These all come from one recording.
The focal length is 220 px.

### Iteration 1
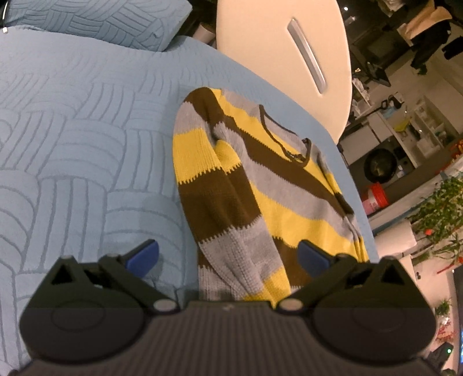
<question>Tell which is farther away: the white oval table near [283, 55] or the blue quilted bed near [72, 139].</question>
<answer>The white oval table</answer>

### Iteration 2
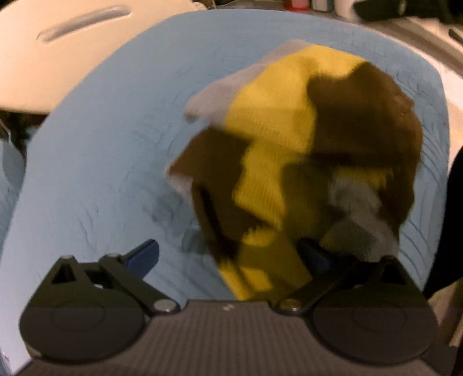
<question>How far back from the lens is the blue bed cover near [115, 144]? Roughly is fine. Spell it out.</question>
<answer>Thirty-four centimetres</answer>
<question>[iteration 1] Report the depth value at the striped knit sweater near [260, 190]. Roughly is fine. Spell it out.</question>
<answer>Thirty-one centimetres</answer>
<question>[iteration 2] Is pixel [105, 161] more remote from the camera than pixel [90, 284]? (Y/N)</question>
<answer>Y</answer>
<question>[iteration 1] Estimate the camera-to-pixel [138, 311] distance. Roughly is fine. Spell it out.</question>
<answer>Five centimetres</answer>
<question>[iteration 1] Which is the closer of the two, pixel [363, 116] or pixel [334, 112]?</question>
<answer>Pixel [334, 112]</answer>
